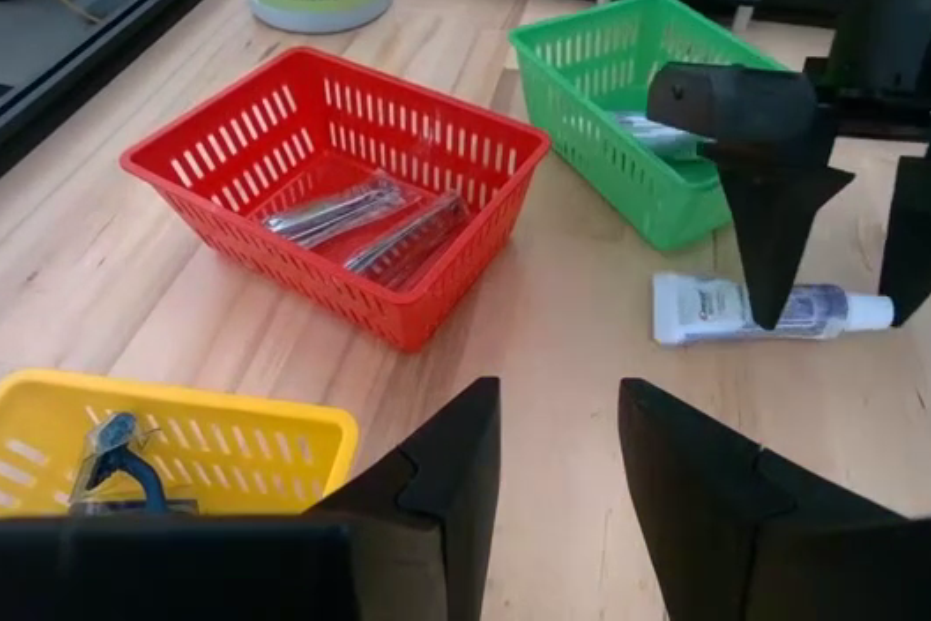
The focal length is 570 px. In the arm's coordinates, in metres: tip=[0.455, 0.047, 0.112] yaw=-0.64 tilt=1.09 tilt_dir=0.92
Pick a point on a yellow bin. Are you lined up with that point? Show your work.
Yellow bin: pixel (249, 454)
Where the gripper would land if lowered vertically: (532, 588)
Gap right in the picture ~ -0.093 m
Gap up in the picture ~ 0.029 m
Picture right, in the arm's axes = (cos(yaw), sin(yaw)) = (cos(-0.64), sin(-0.64)) = (0.802, -0.597)
Picture up, in the arm's axes = (-sin(yaw), cos(yaw)) = (0.597, 0.802)
Move = gap right * picture right + gap up * picture up = -0.093 * (0.802, -0.597) + 0.029 * (0.597, 0.802) = (-0.057, 0.079) m
Target = tip + move = (0.455, 0.047) + (-0.057, 0.079) = (0.398, 0.126) m
Length of the move = sqrt((-0.057)**2 + 0.079**2) = 0.097 m
Lined up (within 0.02 m)? 0.097 >= 0.02, so no
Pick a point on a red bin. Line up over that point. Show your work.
Red bin: pixel (320, 120)
Where the gripper would land if lowered vertically: (532, 588)
Gap right in the picture ~ -0.113 m
Gap up in the picture ~ 0.224 m
Picture right, in the arm's axes = (cos(yaw), sin(yaw)) = (cos(-0.64), sin(-0.64)) = (0.802, -0.597)
Picture up, in the arm's axes = (-sin(yaw), cos(yaw)) = (0.597, 0.802)
Move = gap right * picture right + gap up * picture up = -0.113 * (0.802, -0.597) + 0.224 * (0.597, 0.802) = (0.043, 0.247) m
Target = tip + move = (0.455, 0.047) + (0.043, 0.247) = (0.498, 0.294) m
Length of the move = sqrt(0.043**2 + 0.247**2) = 0.251 m
Already lined up (within 0.02 m)? 0.251 >= 0.02, so no
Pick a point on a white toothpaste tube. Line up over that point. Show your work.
White toothpaste tube: pixel (704, 313)
Where the gripper would land if lowered vertically: (532, 588)
Gap right in the picture ~ 0.079 m
Gap up in the picture ~ 0.111 m
Picture right, in the arm's axes = (cos(yaw), sin(yaw)) = (cos(-0.64), sin(-0.64)) = (0.802, -0.597)
Picture up, in the arm's axes = (-sin(yaw), cos(yaw)) = (0.597, 0.802)
Move = gap right * picture right + gap up * picture up = 0.079 * (0.802, -0.597) + 0.111 * (0.597, 0.802) = (0.130, 0.042) m
Target = tip + move = (0.455, 0.047) + (0.130, 0.042) = (0.585, 0.089) m
Length of the move = sqrt(0.130**2 + 0.042**2) = 0.137 m
Already lined up (within 0.02 m)? 0.137 >= 0.02, so no
